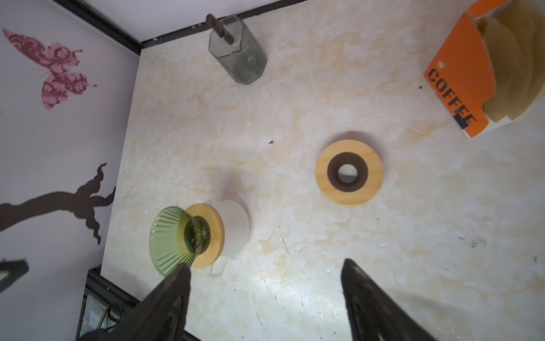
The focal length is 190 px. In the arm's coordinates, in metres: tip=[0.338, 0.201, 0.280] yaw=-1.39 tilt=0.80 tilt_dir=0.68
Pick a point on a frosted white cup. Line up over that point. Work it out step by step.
Frosted white cup: pixel (236, 218)
Going straight down, the gripper lands at: (330, 223)
Gap right in the picture ~ -0.164 m
Gap up in the picture ~ 0.009 m
Picture right, in the arm's axes = (cos(yaw), sin(yaw)) = (cos(-1.39), sin(-1.39)) = (0.180, -0.984)
Picture up, in the arm's axes = (-sin(yaw), cos(yaw)) = (0.984, 0.180)
Move = gap right * picture right + gap up * picture up = -0.164 * (0.180, -0.984) + 0.009 * (0.984, 0.180) = (-0.021, 0.163) m
New position = tip + move = (0.338, 0.201) + (-0.021, 0.163) = (0.317, 0.364) m
Length of the move = sqrt((-0.021)**2 + 0.163**2) = 0.164 m
Lined up already (within 0.02 m)? 0.164 >= 0.02, so no
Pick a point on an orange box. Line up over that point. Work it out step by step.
Orange box: pixel (460, 79)
Going straight down, the gripper lands at: (330, 223)
Gap right in the picture ~ 0.175 m
Gap up in the picture ~ 0.173 m
Picture right, in the arm's axes = (cos(yaw), sin(yaw)) = (cos(-1.39), sin(-1.39)) = (0.180, -0.984)
Picture up, in the arm's axes = (-sin(yaw), cos(yaw)) = (0.984, 0.180)
Move = gap right * picture right + gap up * picture up = 0.175 * (0.180, -0.984) + 0.173 * (0.984, 0.180) = (0.202, -0.141) m
New position = tip + move = (0.338, 0.201) + (0.202, -0.141) = (0.540, 0.060) m
Length of the move = sqrt(0.202**2 + (-0.141)**2) = 0.246 m
Lined up already (within 0.02 m)? 0.246 >= 0.02, so no
